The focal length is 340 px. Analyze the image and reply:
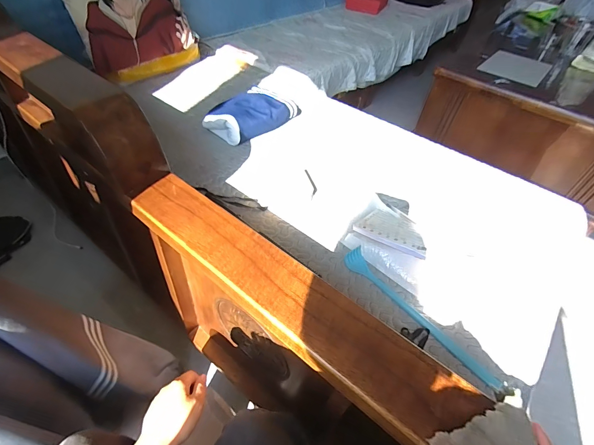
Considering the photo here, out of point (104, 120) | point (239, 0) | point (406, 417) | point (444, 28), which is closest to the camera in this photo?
point (406, 417)

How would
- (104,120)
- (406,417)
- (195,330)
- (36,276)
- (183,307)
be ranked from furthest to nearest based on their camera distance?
1. (36,276)
2. (195,330)
3. (183,307)
4. (104,120)
5. (406,417)

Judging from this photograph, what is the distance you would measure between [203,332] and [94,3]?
0.980 metres

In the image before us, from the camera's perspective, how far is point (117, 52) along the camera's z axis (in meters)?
0.986

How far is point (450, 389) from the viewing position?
0.403 meters

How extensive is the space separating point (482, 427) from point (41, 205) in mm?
1390

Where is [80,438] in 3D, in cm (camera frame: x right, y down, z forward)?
(-27.2, 27.1, 40.1)

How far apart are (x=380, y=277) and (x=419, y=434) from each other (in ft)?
1.110

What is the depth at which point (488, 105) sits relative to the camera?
1.255m

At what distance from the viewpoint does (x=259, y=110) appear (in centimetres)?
97.4

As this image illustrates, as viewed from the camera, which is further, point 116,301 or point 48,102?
point 116,301

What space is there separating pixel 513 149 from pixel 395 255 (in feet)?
2.975

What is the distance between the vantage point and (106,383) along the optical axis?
58.6cm

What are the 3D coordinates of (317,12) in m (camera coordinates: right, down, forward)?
(0.103, -1.100, 1.774)

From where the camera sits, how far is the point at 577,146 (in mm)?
1158

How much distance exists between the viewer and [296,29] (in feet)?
5.217

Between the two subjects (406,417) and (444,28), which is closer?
(406,417)

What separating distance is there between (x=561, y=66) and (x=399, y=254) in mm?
1372

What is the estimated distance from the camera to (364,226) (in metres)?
0.753

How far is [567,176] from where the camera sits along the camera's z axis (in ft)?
4.005

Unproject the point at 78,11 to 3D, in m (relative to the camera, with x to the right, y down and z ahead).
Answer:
(-0.626, -0.605, 0.915)

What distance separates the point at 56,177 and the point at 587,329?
67.94 inches

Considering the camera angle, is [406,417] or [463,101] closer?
[406,417]
